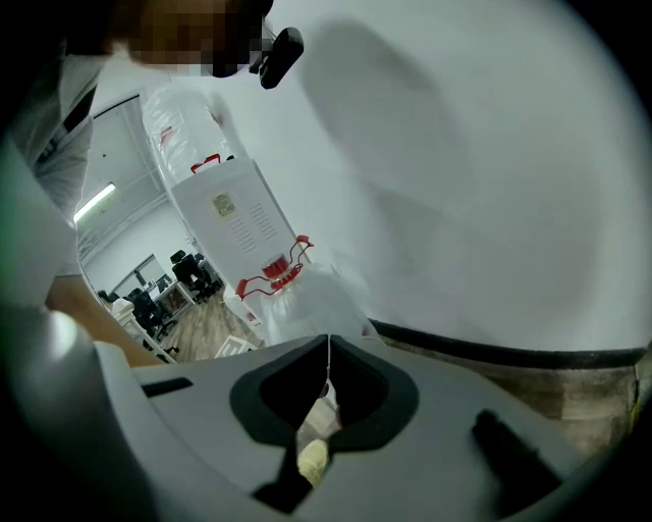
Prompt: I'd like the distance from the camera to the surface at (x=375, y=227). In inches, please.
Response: About 13.1in.

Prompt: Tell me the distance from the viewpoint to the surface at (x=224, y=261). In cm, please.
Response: About 41.4cm.

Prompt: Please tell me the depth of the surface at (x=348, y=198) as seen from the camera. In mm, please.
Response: About 329mm.

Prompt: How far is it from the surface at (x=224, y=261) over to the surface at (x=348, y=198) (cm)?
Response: About 39.4cm.

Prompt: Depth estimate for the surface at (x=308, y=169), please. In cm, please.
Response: About 34.7cm.

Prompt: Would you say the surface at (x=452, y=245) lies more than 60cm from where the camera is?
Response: No.

